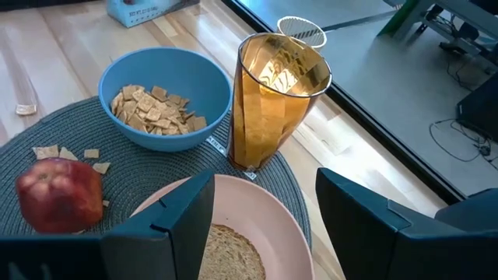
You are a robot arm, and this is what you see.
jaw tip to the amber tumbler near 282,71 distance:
19 cm
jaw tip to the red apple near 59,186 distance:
19 cm
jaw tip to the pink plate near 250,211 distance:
20 cm
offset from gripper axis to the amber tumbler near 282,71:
right 3 cm, up 3 cm
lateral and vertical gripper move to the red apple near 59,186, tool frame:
left 16 cm, down 5 cm
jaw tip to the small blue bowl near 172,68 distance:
30 cm
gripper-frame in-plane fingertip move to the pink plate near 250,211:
left 1 cm, down 13 cm
